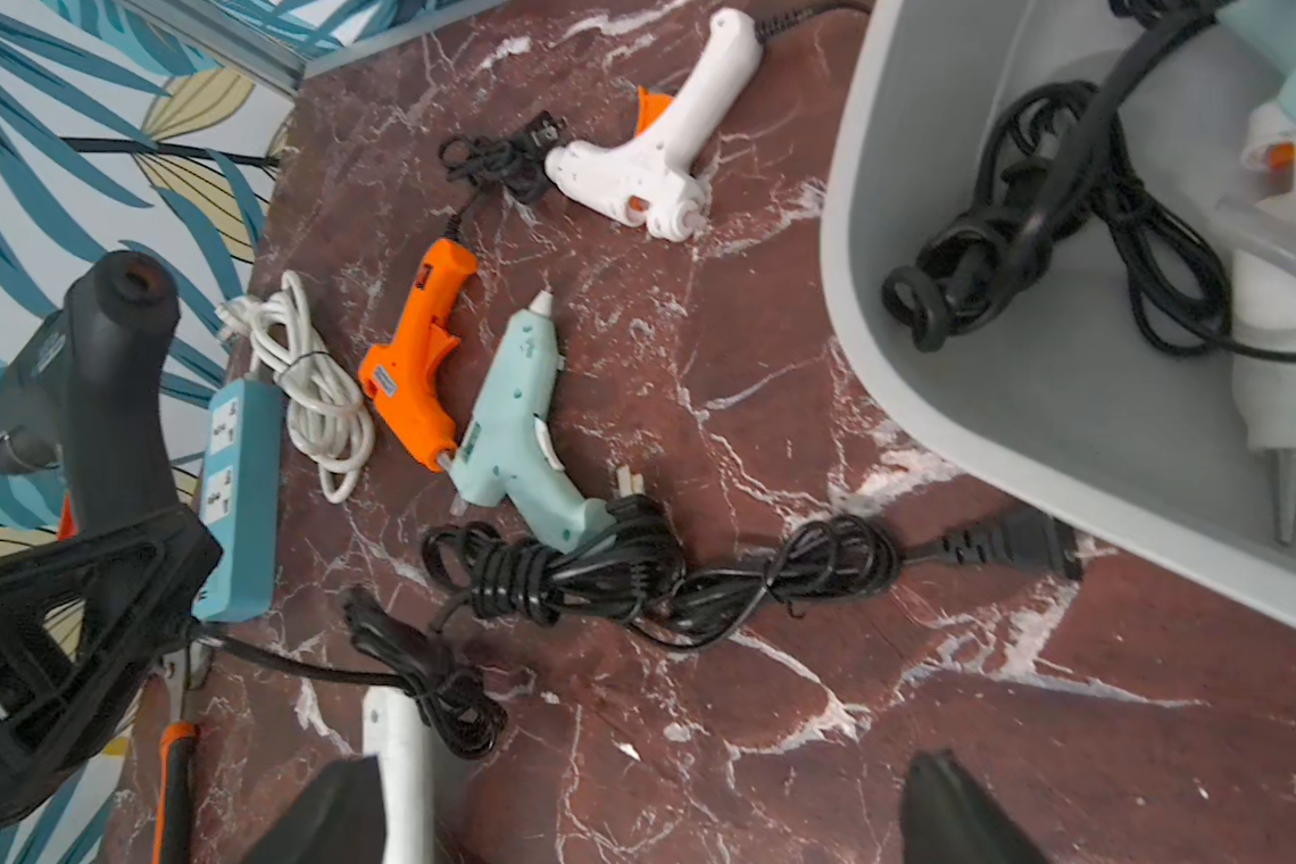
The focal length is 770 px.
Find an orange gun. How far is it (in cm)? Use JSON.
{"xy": [420, 362], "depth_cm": 47.1}
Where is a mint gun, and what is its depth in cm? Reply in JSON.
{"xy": [520, 433], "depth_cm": 39.4}
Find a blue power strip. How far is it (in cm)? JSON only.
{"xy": [237, 491], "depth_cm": 53.9}
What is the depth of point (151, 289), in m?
0.304
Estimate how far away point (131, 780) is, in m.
0.587
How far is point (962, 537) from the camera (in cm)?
27.3
